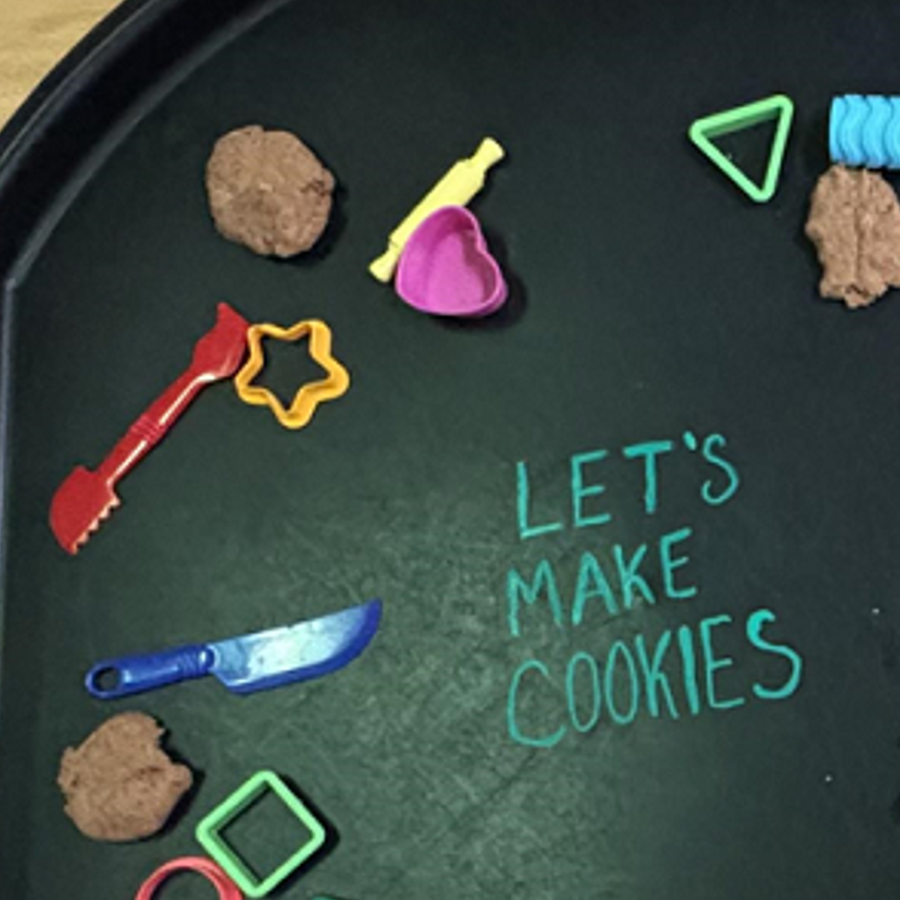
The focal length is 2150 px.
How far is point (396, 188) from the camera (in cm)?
146.2
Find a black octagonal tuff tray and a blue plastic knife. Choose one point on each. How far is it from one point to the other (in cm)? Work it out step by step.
Black octagonal tuff tray: pixel (809, 540), depth ~ 142.1 cm
Blue plastic knife: pixel (246, 656), depth ~ 143.4 cm
Gap in the image plane ~ 38.2 cm
Depth gap = 143.4 - 142.1 = 1.3 cm
Total distance = sqrt(gap in the image plane**2 + depth gap**2) = sqrt(38.2**2 + 1.3**2) = 38.2 cm
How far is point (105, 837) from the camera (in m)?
1.429
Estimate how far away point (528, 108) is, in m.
1.463
